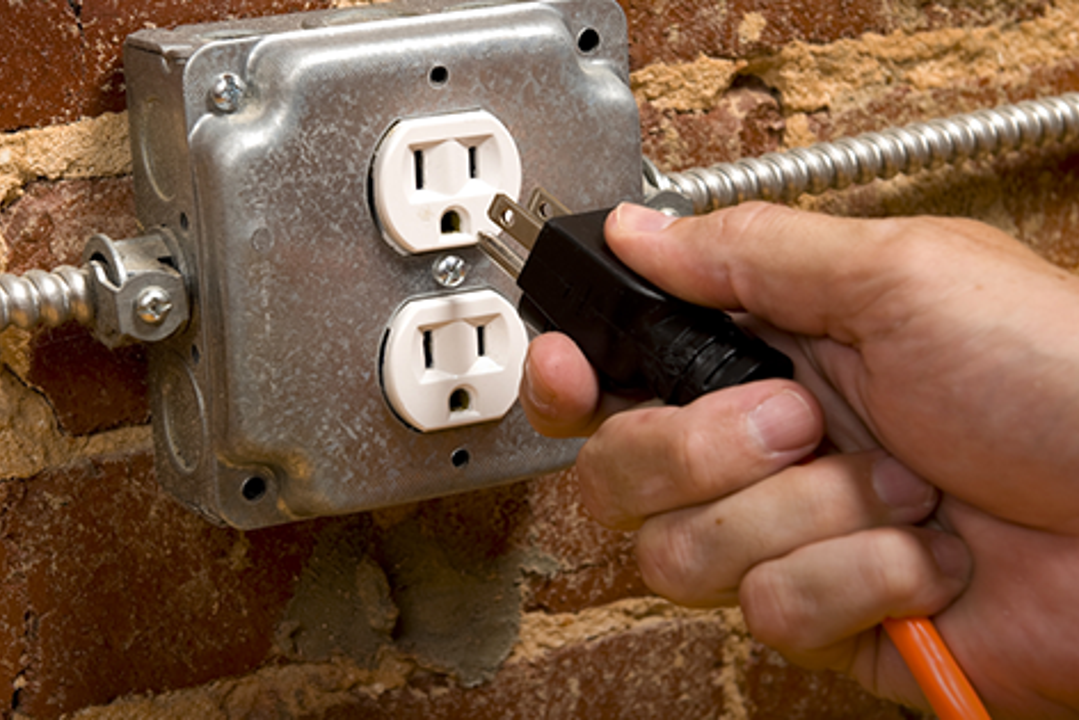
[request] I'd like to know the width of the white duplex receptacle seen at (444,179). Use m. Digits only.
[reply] 0.035
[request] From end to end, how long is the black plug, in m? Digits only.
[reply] 0.073
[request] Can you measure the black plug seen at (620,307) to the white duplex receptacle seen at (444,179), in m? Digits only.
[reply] 0.052
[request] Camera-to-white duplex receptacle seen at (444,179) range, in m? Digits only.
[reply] 0.478
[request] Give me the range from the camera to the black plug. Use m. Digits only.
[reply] 0.457
